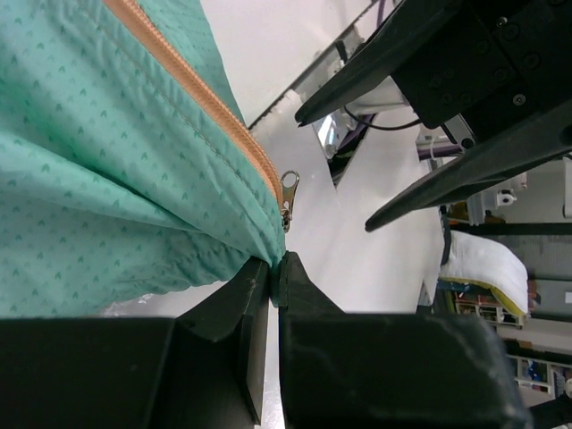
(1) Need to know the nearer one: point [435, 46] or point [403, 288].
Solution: Point [435, 46]
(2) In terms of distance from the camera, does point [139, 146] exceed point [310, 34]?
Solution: No
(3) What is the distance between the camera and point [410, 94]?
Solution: Approximately 181 millimeters
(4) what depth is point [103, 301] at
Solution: Approximately 160 millimeters
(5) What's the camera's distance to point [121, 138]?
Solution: Approximately 141 millimeters
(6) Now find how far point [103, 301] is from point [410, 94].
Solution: Approximately 183 millimeters
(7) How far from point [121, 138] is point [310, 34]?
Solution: Approximately 288 millimeters
